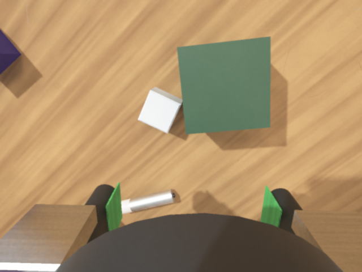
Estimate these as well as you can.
the spot at (312, 123) observed depth: 16.9 centimeters
the battery near (147, 201) depth: 18.5 centimeters
the spot at (57, 74) depth (from camera): 17.0 centimeters
more distant of the spot at (180, 25) / the cube near (226, 85): the spot at (180, 25)
distance between the battery near (147, 201) and the spot at (180, 25): 12.7 centimeters
depth order the spot at (191, 186) vs the spot at (172, 66) - farther: the spot at (191, 186)
